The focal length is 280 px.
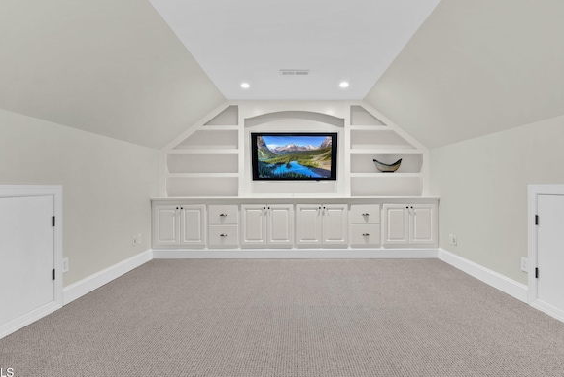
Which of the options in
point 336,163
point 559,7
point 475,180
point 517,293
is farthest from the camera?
point 336,163

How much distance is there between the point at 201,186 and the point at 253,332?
9.96 feet

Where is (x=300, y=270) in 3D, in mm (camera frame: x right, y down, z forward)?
(242, 1020, 3514)

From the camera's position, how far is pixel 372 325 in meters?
2.11

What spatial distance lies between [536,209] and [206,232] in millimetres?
3766

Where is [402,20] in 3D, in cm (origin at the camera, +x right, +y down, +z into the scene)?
(99, -138, 226)

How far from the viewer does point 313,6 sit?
211 centimetres

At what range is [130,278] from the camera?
10.9 feet

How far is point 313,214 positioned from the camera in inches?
160

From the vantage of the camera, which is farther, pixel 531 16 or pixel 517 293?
pixel 517 293

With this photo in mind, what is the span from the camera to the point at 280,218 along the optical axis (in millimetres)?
4078

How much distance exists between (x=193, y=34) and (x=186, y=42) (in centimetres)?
17

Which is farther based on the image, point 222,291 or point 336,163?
point 336,163

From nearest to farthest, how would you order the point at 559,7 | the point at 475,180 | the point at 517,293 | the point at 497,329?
1. the point at 559,7
2. the point at 497,329
3. the point at 517,293
4. the point at 475,180

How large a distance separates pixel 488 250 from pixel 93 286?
4.15 meters

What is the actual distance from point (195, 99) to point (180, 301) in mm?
2529

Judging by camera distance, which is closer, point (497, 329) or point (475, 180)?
point (497, 329)

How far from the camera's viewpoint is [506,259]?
271cm

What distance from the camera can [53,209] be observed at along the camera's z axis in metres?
2.52

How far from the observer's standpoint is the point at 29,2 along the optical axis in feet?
5.28

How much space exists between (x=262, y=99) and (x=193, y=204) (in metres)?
1.89

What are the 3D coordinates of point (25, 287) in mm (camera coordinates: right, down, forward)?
(-1977, 762, 2272)

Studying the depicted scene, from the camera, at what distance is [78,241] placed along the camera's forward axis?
279 cm
